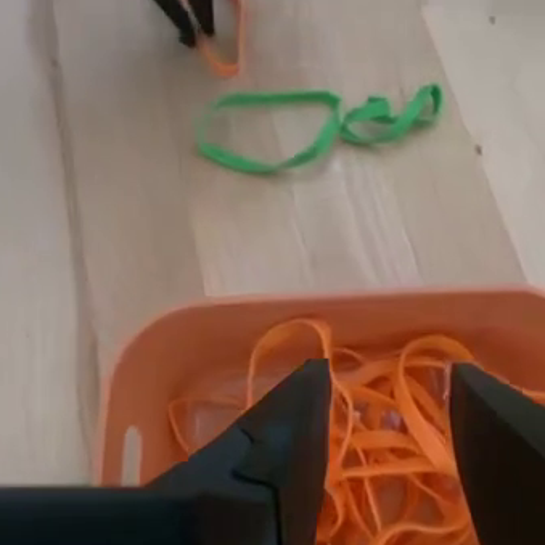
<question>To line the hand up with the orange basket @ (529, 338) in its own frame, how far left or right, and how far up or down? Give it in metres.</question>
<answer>0.054 m to the right, then 0.024 m down.</answer>
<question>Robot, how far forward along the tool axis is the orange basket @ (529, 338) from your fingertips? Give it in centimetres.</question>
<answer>Roughly 6.9 cm.</answer>
